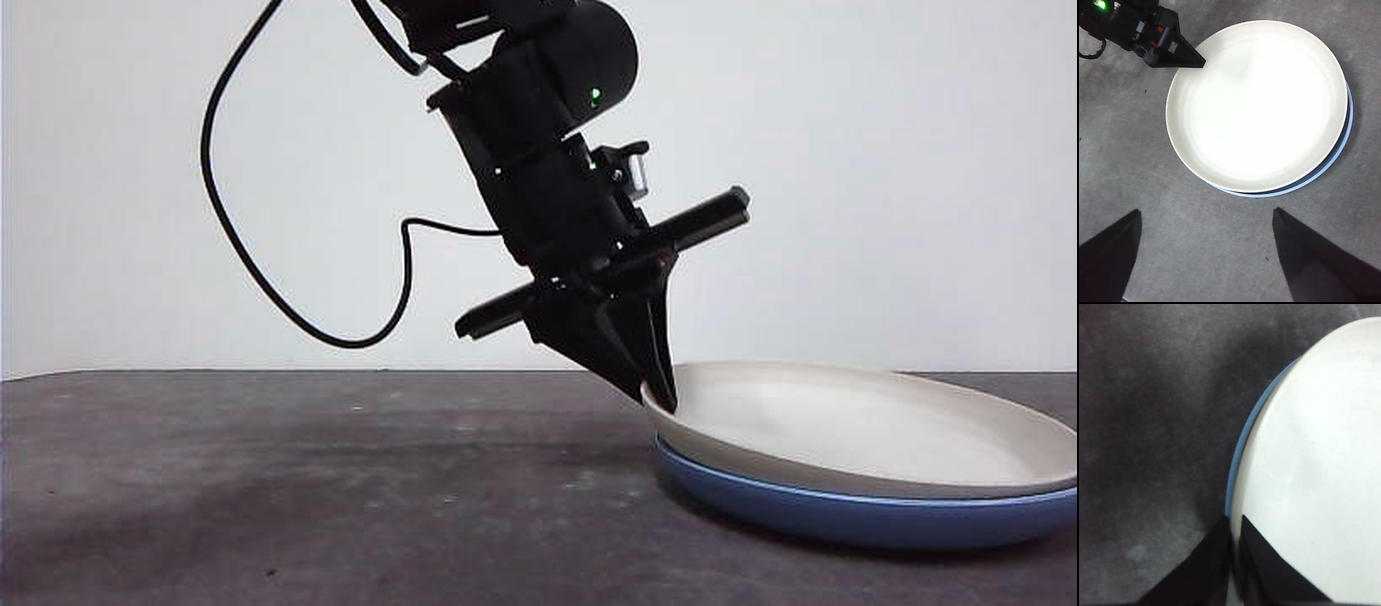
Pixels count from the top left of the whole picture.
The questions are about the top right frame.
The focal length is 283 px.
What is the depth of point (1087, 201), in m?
0.387
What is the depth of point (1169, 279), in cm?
32.1
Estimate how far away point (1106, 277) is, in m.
0.089
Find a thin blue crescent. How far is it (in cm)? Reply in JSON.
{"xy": [1341, 146], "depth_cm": 29.7}
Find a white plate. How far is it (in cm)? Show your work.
Position in the image: (1255, 104)
Endpoints: (1173, 146), (1343, 73)
Size in the image = √((1343 - 1173)² + (146 - 73)²) = 185 px
Physical size ≈ 20.8 cm
Depth = focal length × physical size / size in the image = 283 × 20.8 / 185 = 31.8 cm
